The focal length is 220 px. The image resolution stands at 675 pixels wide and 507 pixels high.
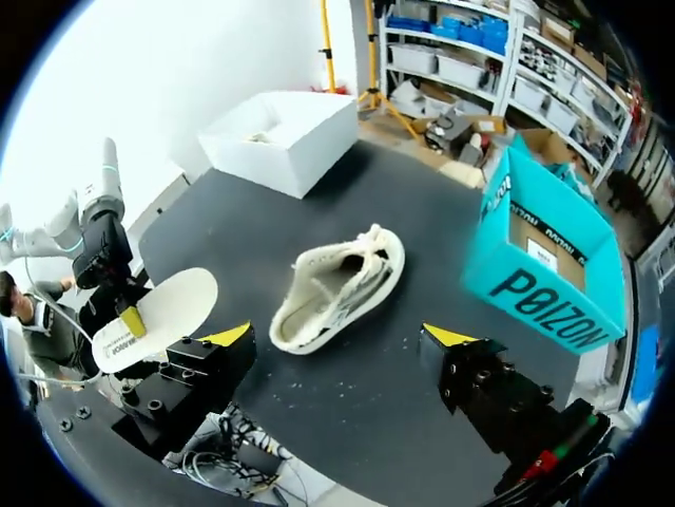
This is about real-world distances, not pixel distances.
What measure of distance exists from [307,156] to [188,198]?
0.410 metres

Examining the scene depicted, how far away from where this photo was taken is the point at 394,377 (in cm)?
29.7

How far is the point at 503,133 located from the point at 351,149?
61.23 inches

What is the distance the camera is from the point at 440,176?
510mm

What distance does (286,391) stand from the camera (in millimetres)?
294

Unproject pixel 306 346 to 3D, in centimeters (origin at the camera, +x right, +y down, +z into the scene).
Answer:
(-4.7, 13.9, 30.0)

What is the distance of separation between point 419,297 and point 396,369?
129 mm

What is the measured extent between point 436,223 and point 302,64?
1906 millimetres

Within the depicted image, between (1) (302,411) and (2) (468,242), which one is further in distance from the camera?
(2) (468,242)

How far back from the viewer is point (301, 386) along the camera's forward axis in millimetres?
299

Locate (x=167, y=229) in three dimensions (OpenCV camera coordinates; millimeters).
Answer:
(-493, -61, 499)

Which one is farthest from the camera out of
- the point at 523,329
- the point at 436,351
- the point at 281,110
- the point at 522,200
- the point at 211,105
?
the point at 211,105

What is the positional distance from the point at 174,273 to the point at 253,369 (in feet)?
1.007

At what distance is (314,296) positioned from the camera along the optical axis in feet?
1.158

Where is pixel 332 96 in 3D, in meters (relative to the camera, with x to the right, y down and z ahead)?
(-0.018, -0.433, 0.517)

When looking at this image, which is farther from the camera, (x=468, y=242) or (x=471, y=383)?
(x=468, y=242)

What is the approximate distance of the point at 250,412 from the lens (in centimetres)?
27.4

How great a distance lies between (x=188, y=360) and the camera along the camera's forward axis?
62mm

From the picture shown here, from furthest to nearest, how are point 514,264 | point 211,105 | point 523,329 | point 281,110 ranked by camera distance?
point 211,105, point 281,110, point 523,329, point 514,264

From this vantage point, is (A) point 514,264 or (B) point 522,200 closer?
(A) point 514,264

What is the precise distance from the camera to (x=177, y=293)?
23.8 cm

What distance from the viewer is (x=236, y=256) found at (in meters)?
0.432

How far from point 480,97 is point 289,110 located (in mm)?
2249
